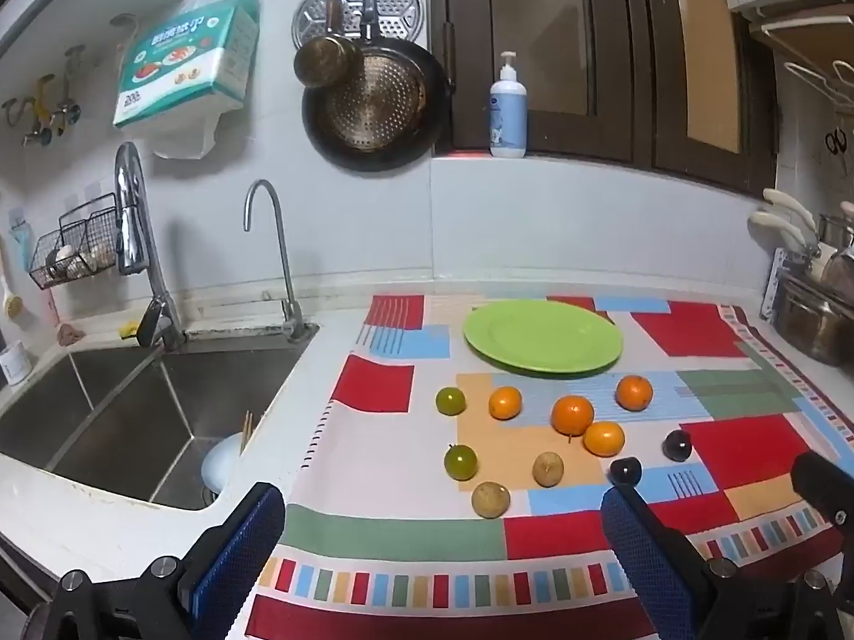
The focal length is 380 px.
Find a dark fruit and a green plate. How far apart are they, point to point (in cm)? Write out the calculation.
Dark fruit: at (678, 444), depth ≈ 30.6 cm
Green plate: at (528, 334), depth ≈ 53.4 cm
Gap across the image ≈ 15.7 cm
Depth gap = 53.4 − 30.6 = 22.8 cm
Total distance = √(gap across the image² + depth gap²) = √(15.7² + 22.8²) = 27.7 cm
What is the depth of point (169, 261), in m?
0.608
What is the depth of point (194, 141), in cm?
44.3
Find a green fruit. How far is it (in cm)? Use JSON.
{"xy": [459, 461], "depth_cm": 30.4}
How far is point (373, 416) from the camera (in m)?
0.387
